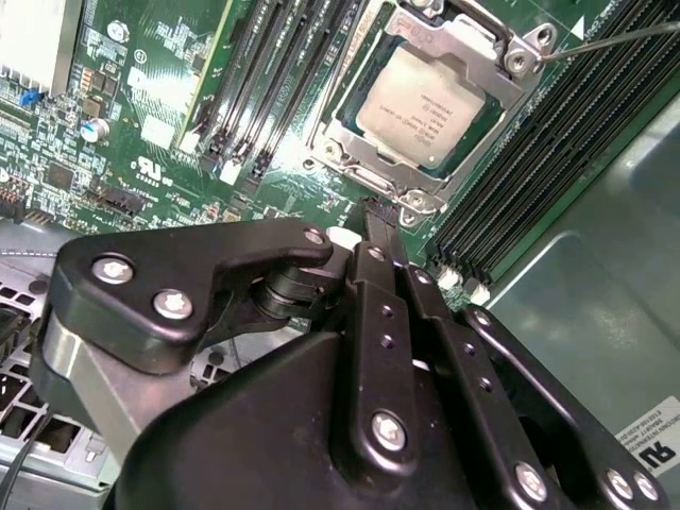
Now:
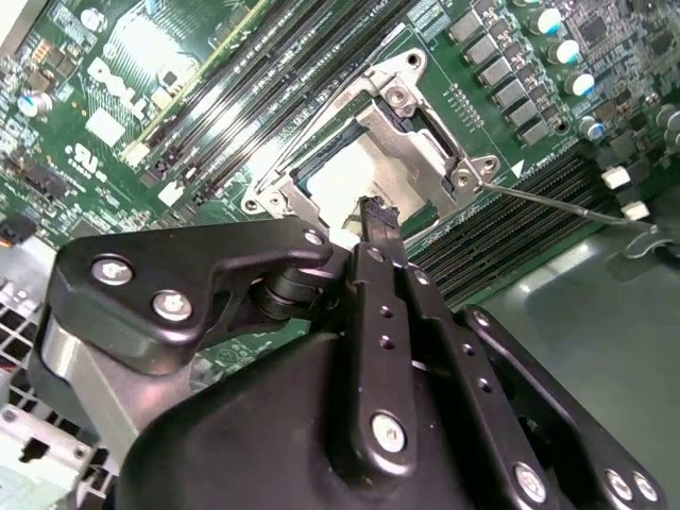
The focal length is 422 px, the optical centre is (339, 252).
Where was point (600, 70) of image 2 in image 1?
out of view
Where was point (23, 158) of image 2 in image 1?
[100, 186]
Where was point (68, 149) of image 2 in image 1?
[133, 164]
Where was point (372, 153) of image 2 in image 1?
[411, 65]
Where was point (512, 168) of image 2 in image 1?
[572, 30]
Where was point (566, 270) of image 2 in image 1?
[671, 129]
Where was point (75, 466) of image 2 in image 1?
hidden
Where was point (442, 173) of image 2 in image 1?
[494, 59]
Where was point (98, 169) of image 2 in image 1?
[162, 175]
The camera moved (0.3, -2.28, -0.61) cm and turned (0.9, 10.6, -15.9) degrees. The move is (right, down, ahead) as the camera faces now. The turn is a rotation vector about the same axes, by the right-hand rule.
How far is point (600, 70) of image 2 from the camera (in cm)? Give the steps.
In image 1: out of view, so can't triangulate
Depth ≈ 16.5 cm
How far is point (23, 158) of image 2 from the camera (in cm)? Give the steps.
In image 1: (100, 186)
Lens distortion: small
With the camera's turn undone = (100, 186) rotated by (-0.9, -10.6, 15.9) degrees = (17, 102)
Parallax in y = 102 - 158 = -56 px
Pixels from centre = 102 - 252 = -150 px
Depth = (focal length · move down - pixels from centre · move ahead) / parallax = (422 · (-2.28) - (-150) · (-0.61)) / (-56) = (-962.16 - 91.5) / (-56) = -1053.66 / (-56) = 18.8 cm
